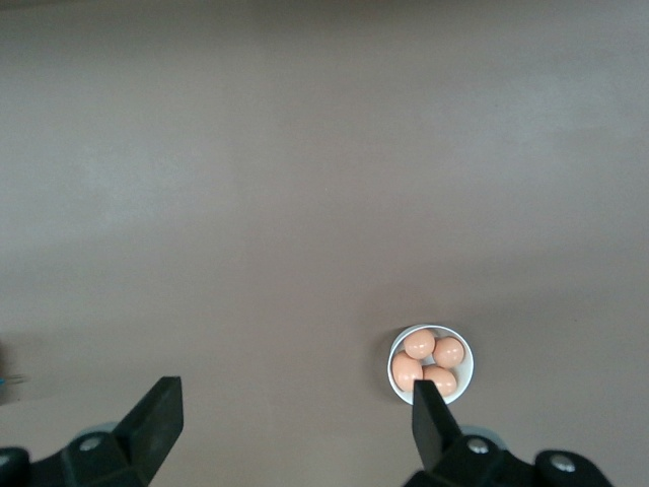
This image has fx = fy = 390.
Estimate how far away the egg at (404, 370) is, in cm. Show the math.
True span ≈ 4.0 cm
Endpoints: (395, 382), (414, 359)
Span in the image = √((414 - 395)² + (382 - 359)²) = 30 px
Depth = focal length × true span / span in the image = 390 × 4.0 / 30 = 52.0 cm
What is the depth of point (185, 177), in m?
0.545
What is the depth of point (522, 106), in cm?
54.2
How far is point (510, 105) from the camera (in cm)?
54.2
